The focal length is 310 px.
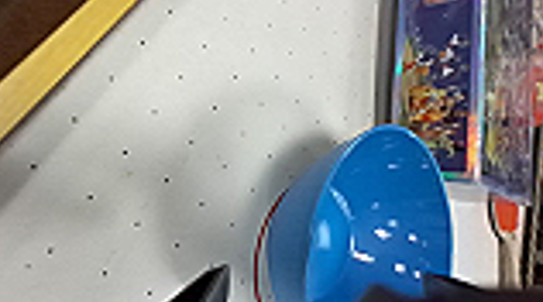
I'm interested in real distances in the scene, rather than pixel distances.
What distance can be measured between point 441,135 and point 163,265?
22.7 centimetres

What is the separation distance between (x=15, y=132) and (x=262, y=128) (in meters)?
0.13

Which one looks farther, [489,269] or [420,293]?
[489,269]

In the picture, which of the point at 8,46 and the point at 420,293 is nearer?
the point at 8,46

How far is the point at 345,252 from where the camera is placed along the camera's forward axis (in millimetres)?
258

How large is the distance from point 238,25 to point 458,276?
0.42 meters

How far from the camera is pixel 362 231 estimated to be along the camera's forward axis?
0.26 meters

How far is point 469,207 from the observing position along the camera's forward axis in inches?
17.85

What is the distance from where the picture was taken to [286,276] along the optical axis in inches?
6.18

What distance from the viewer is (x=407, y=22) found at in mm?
287

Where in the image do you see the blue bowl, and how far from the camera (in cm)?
(372, 221), 25.6 cm

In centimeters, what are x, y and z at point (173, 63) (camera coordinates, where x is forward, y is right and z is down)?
(17.7, -5.5, -5.0)

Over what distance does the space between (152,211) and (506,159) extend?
33.6 cm

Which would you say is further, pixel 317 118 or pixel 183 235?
pixel 317 118

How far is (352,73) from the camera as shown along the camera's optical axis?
0.939 ft

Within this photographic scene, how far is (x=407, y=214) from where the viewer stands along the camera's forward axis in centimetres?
24.7

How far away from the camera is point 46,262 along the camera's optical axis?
0.14 m

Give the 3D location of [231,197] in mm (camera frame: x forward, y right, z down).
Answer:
(198, -25, 29)
